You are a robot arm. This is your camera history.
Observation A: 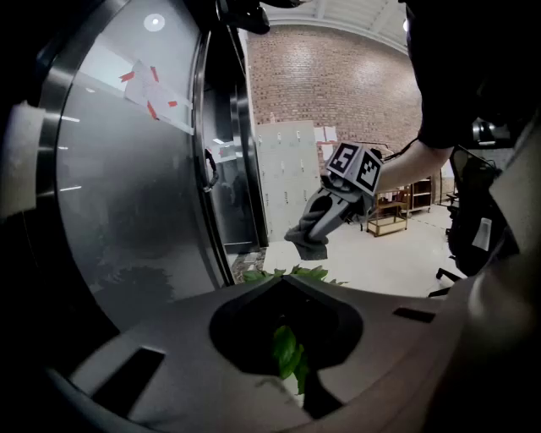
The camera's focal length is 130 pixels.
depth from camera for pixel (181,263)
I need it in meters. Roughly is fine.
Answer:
0.5
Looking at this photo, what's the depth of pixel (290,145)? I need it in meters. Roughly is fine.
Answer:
1.6
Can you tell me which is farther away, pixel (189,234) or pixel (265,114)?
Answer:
pixel (265,114)
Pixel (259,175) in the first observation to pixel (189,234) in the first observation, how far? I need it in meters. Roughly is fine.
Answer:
1.3
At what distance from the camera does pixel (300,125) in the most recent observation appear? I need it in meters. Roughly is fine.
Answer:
1.6
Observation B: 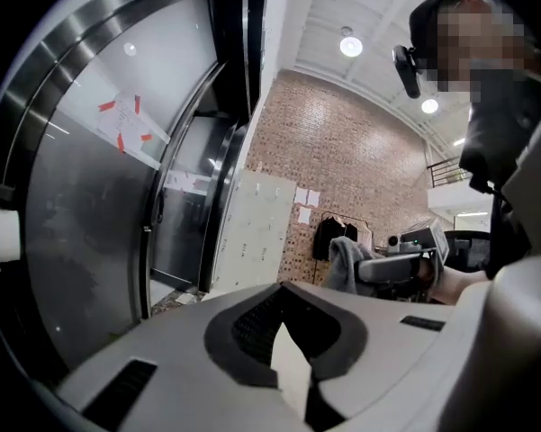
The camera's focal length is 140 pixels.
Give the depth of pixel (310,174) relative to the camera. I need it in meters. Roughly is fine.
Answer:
2.0
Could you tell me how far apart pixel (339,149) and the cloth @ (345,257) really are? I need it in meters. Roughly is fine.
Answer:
2.5
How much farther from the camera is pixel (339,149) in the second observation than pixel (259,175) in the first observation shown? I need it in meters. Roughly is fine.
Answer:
0.4
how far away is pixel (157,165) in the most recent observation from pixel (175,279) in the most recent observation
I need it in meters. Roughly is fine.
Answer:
1.4
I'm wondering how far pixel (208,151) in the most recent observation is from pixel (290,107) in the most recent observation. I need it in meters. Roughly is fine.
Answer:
1.7
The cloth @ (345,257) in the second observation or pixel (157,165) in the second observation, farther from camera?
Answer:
pixel (157,165) in the second observation
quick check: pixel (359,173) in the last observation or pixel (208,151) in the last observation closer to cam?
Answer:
pixel (208,151) in the last observation
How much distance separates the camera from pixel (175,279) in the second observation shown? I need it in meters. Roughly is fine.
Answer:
1.4
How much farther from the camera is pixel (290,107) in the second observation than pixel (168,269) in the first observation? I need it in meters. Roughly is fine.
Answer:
1.6
